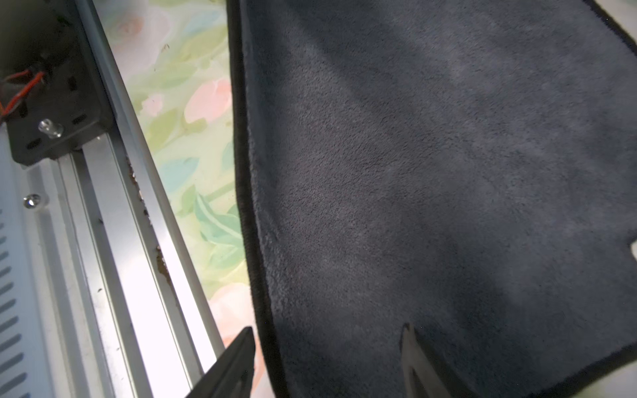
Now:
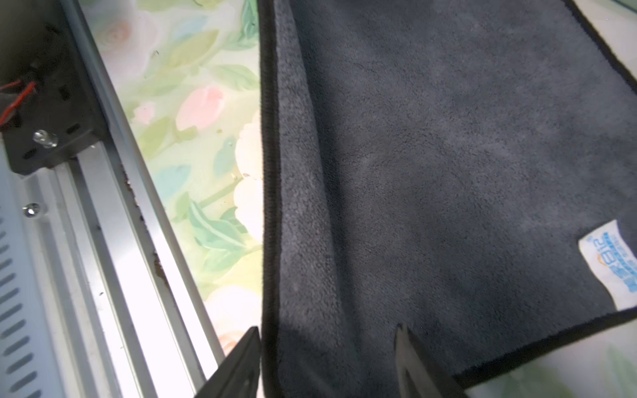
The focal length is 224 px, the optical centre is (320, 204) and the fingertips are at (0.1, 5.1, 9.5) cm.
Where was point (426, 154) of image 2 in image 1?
[454, 158]
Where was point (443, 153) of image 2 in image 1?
[472, 157]
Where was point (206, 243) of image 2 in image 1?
[212, 239]
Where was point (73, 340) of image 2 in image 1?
[67, 339]
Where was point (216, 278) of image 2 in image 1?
[222, 275]
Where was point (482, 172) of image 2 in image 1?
[517, 175]
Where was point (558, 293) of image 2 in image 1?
[616, 303]
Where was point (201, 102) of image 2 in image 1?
[211, 95]
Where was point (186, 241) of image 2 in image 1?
[191, 236]
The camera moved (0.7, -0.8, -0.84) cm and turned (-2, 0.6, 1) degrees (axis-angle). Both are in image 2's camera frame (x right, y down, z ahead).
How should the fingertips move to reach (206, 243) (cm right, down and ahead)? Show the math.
Match in image 1: (212, 239)
Lens distortion: small
Without the rotation = (212, 239) rotated by (2, -0.6, -1) degrees = (210, 233)
Shift in y = 233 - 243 = -10 px
Pixels from centre = 233 - 204 = 29 px
Depth = (focal length * move down - pixels from centre * move ahead) / shift = (224 * (-0.8) - 29 * (-0.84)) / (-10) = (-179.2 - (-24.36)) / (-10) = -154.84 / (-10) = 15.5 cm
Right of the camera: about -7.9 cm
Down from the camera: about 2.5 cm
Offset = (right, down, depth) - fingertips = (-7.9, 2.5, 15.5) - (0.1, 5.1, 9.5) = (-8.0, -2.6, 6.0) cm
Would the fingertips close on that exact spot? no
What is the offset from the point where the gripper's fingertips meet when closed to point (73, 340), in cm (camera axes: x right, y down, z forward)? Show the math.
Match in image 1: (67, 339)
Lens distortion: small
Without the rotation = (67, 339) rotated by (2, -0.6, -1) degrees = (69, 334)
Shift in y = 334 - 340 = -6 px, too small to triangulate
Depth: about 14.5 cm
Right of the camera: about -16.1 cm
Down from the camera: about 8.2 cm
Offset = (right, down, depth) - fingertips = (-16.1, 8.2, 14.5) - (0.1, 5.1, 9.5) = (-16.2, 3.1, 5.0) cm
Would the fingertips close on that exact spot? no
